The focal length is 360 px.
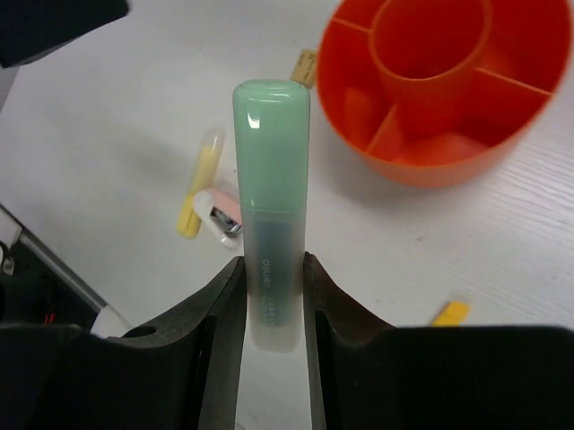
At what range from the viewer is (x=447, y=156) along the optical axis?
0.28 m

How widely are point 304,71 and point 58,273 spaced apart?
403 millimetres

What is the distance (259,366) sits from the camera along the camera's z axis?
339mm

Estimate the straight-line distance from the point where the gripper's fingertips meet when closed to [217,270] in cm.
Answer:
23.4

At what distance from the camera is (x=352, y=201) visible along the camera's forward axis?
322mm

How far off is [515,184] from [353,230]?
0.433 feet

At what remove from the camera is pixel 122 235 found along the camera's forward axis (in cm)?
42.8

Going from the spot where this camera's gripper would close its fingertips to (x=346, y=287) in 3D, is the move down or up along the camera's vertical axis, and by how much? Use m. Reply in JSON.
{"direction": "down", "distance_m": 0.043}

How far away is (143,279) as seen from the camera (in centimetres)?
40.8

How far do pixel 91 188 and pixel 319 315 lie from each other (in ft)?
1.52

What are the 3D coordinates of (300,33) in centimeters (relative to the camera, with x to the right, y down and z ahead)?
(1.2, -19.0, 36.2)

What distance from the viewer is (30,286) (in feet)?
1.44

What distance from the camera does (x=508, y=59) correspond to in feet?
0.74

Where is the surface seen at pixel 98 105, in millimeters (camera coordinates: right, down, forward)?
(-256, -151, 472)

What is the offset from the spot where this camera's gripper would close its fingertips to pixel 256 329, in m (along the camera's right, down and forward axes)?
(-0.009, 0.029, 0.003)

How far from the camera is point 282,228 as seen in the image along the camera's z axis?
0.12 metres

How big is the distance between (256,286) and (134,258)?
1.073ft

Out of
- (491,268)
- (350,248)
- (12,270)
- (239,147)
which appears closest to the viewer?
(239,147)

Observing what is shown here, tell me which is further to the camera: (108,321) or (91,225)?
(91,225)

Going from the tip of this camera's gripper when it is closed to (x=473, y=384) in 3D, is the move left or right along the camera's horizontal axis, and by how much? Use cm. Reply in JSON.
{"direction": "right", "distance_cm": 2.1}

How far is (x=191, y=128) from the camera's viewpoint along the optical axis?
0.41m

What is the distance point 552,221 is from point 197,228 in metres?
0.32

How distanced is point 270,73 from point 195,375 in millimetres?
356

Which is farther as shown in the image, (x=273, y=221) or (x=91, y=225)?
(x=91, y=225)

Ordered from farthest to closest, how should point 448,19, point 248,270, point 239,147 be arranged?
point 448,19 > point 248,270 > point 239,147

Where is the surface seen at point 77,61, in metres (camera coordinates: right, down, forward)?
(-0.301, -0.223, 0.500)
